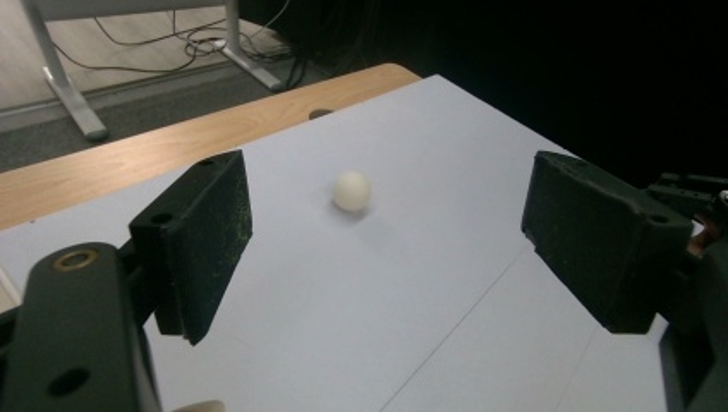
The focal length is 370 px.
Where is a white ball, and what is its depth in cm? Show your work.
Location: (352, 187)
Opposite edges: (351, 172), (351, 210)
Span in the image = 210 − 172 = 38 px
Real span ≈ 3.7 cm
Distance = focal length × real span / span in the image = 370 × 3.7 / 38 = 36.0 cm
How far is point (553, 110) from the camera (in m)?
1.125
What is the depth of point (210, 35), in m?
2.145
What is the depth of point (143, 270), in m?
0.072
